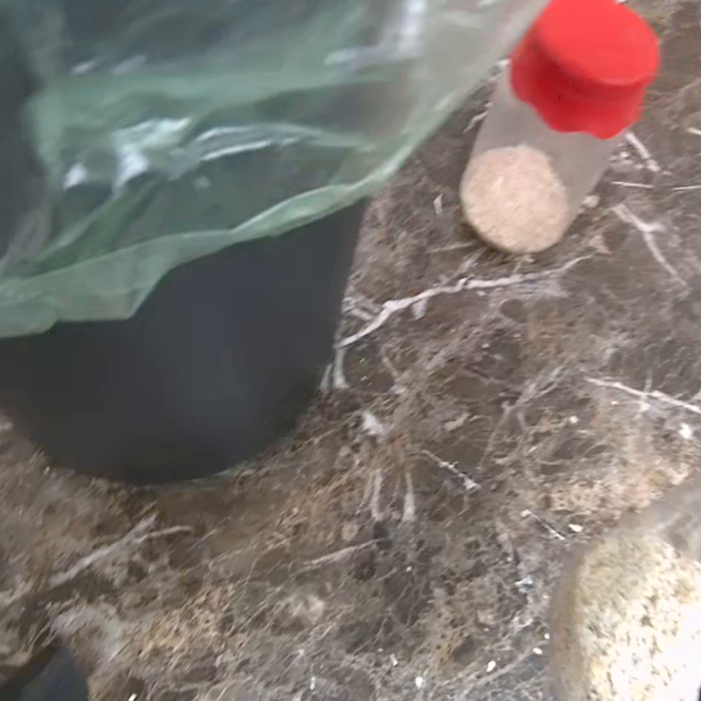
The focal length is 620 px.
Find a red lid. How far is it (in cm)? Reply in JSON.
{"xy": [586, 54], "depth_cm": 29.0}
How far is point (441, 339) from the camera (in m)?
0.360
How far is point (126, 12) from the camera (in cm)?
8.5
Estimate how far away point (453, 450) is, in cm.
33.0
